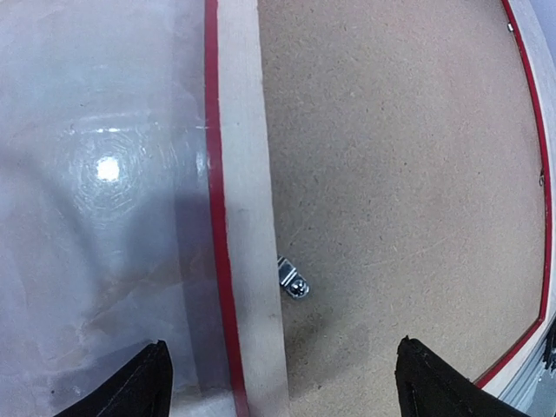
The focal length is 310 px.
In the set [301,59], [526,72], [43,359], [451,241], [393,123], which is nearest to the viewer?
[43,359]

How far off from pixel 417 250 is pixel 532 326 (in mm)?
265

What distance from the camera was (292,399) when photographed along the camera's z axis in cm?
12.1

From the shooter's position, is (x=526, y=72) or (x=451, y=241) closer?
(x=451, y=241)

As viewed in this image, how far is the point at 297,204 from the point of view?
122 mm

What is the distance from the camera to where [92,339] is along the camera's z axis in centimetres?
8.8

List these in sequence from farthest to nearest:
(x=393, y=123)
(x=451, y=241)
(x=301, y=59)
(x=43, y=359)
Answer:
(x=451, y=241), (x=393, y=123), (x=301, y=59), (x=43, y=359)

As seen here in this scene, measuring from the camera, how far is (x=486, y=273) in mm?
189

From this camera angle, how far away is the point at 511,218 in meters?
0.21

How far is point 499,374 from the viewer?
21.7cm

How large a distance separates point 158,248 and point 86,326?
0.04 m

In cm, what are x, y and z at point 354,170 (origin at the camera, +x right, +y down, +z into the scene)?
(3.4, -1.7, 13.4)

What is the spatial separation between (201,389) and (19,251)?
85 millimetres

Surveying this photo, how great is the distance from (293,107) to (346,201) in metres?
0.05

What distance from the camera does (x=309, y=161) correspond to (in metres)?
0.12

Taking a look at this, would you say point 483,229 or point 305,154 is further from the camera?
point 483,229

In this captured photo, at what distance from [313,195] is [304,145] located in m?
0.02

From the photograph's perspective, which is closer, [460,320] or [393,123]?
[393,123]

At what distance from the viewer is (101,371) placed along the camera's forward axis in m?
0.09

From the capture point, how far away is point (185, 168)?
0.10 meters

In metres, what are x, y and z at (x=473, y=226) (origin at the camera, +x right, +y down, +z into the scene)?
(0.132, 0.012, 0.179)

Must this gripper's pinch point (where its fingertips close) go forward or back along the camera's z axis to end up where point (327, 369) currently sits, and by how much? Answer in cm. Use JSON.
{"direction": "forward", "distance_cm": 3.4}

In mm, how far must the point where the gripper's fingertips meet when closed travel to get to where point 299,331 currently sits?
29

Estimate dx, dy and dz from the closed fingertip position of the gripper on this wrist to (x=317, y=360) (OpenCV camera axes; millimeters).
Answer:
(16, 17, 32)

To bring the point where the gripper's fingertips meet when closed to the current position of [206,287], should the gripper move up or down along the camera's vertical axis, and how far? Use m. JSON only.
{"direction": "up", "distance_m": 0.023}

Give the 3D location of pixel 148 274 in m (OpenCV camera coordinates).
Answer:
(-0.045, 0.022, 0.098)

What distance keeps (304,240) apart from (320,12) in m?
0.11
